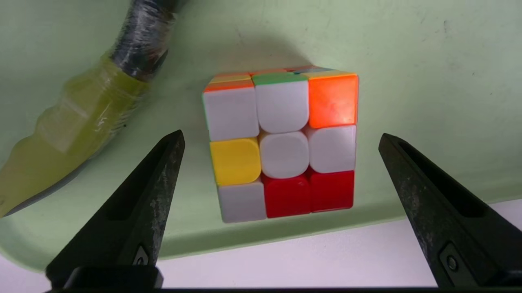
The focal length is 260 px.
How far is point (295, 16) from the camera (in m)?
0.133
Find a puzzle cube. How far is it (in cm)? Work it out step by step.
Pixel: (282, 143)
Endpoints: (260, 157), (308, 153)
Size in pixels = √((308 − 260)² + (157 − 153)²) = 48 px
Real size ≈ 1.8 cm
Distance from the camera = focal length × real size ÷ size in pixels = 260 × 1.8 ÷ 48 = 9.8 cm
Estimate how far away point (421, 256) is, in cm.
20.5
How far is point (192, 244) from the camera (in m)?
0.171
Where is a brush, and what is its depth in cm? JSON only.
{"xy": [77, 121], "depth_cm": 11.2}
